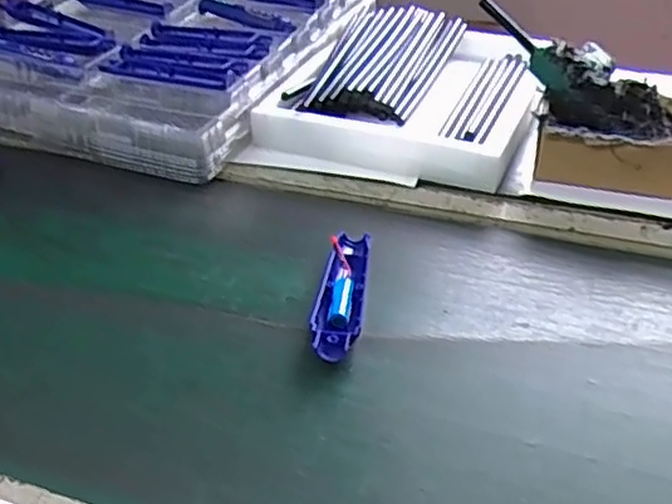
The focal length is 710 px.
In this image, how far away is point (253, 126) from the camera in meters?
0.829

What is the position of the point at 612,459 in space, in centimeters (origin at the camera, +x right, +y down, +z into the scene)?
(18.0, 13.5, 47.7)

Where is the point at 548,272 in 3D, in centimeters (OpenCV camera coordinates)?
(19.2, 1.8, 65.7)

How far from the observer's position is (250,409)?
0.502m

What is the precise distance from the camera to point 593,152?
71.8 centimetres

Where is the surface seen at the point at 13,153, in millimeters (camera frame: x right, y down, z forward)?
(-388, -118, 837)

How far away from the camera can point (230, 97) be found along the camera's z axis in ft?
2.640

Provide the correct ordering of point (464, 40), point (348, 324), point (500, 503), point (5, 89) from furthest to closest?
point (464, 40)
point (5, 89)
point (348, 324)
point (500, 503)

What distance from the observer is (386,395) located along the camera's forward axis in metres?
0.530

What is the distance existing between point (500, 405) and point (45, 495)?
31.2cm

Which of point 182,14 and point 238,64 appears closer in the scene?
point 238,64

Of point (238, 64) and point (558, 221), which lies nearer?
point (558, 221)

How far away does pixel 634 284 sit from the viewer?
2.102 feet

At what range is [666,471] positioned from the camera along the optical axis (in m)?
0.469

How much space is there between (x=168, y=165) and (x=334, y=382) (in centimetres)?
36.0

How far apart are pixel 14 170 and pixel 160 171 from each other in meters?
0.186

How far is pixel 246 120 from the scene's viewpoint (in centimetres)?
83.2

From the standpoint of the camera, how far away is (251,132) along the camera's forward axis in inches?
32.90

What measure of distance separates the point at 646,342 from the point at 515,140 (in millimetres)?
269

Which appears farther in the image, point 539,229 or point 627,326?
point 539,229

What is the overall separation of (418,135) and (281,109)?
164 mm

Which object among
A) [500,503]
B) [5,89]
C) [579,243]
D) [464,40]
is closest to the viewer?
[500,503]

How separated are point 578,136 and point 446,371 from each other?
12.15 inches
